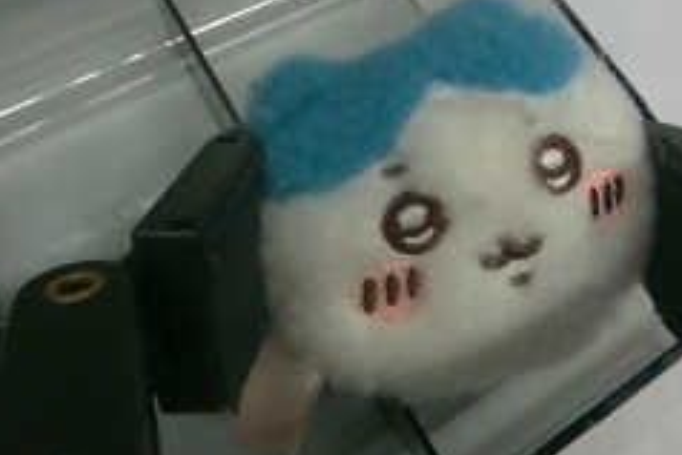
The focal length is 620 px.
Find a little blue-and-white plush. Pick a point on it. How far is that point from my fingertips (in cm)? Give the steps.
Where the fingertips would meet: at (451, 187), depth ≈ 11.4 cm
Little blue-and-white plush: at (454, 238), depth ≈ 7.4 cm
Ahead = object depth − fingertip depth = 7.4 − 11.4 = -4.0 cm
Right of the fingertips ≈ -0.3 cm
Down from the fingertips ≈ 0.3 cm
Straight-line distance = √(ahead² + right² + down²) = √((-4.0)² + (-0.3)² + 0.3²) = 4.0 cm
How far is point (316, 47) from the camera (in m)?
0.158
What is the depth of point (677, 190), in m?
0.080
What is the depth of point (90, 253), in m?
0.130
